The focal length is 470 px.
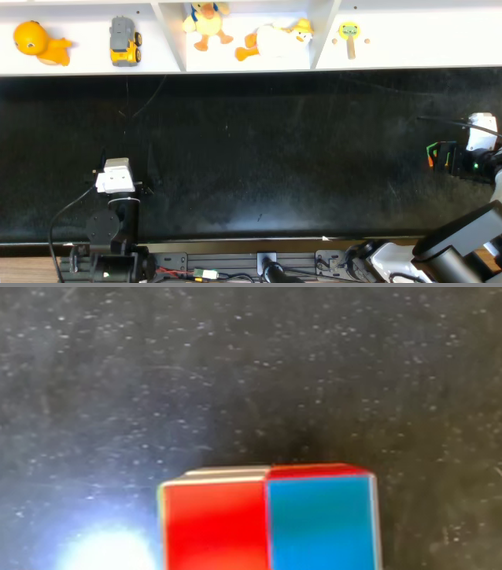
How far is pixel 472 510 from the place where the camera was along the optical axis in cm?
15.0

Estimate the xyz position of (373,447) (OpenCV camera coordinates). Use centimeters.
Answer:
(4.1, 0.6, 15.3)

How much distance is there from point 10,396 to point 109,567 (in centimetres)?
6.9

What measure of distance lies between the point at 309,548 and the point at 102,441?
88 millimetres

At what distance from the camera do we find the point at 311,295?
15.8 centimetres

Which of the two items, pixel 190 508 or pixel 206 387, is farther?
pixel 206 387

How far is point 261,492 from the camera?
4.16 inches

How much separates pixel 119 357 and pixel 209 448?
0.145 ft

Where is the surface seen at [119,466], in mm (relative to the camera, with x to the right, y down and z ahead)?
(-45, 13, 159)

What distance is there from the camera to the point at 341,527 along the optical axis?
0.104m

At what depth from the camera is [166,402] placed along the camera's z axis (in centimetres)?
15.9

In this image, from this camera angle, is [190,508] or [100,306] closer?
[190,508]

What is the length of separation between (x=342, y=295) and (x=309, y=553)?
0.092 meters

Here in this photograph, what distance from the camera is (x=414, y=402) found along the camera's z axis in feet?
0.502

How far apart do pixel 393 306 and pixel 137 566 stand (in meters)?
0.123

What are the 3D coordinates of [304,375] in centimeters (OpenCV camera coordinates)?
(1.8, -1.8, 15.6)

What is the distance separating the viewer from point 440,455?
0.151 m

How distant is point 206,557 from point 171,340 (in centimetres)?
8.3

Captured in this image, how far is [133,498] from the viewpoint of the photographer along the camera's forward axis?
15.8cm

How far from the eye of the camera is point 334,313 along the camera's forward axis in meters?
0.157
